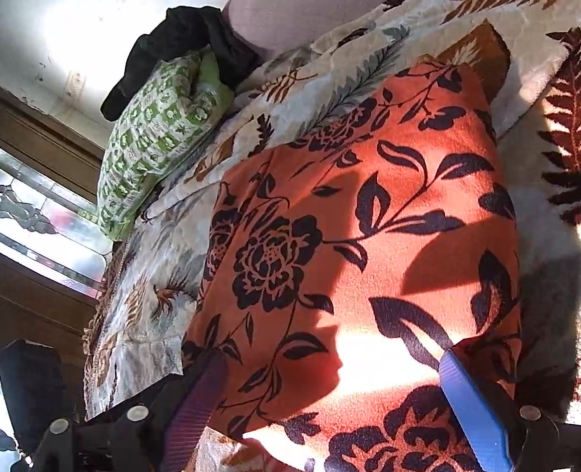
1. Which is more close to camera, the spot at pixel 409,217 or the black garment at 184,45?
the spot at pixel 409,217
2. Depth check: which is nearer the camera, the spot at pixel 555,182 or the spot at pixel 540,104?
the spot at pixel 555,182
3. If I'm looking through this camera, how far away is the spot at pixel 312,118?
36.5cm
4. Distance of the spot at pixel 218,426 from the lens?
17.1cm
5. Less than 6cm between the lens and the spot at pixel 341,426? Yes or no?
no
